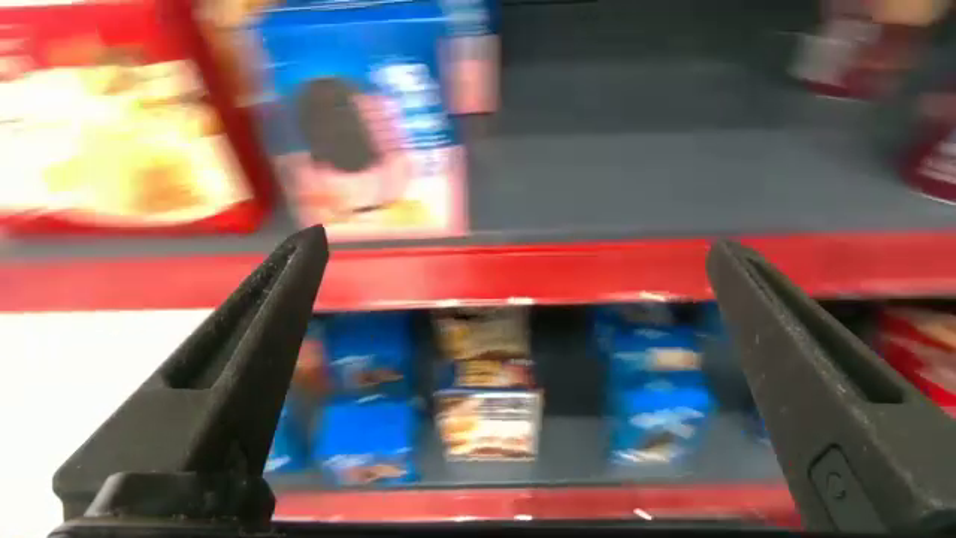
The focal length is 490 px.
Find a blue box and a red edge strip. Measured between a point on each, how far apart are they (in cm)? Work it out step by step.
Blue box: at (366, 426), depth ≈ 55.5 cm
Red edge strip: at (841, 263), depth ≈ 25.9 cm
Gap across the image ≈ 37.1 cm
Depth gap = 55.5 − 25.9 = 29.6 cm
Distance = √(gap across the image² + depth gap²) = √(37.1² + 29.6²) = 47.5 cm
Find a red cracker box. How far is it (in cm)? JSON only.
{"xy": [130, 156], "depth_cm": 20.3}
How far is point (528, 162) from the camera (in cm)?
31.1
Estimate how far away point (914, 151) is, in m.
0.293
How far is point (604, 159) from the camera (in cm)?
31.3
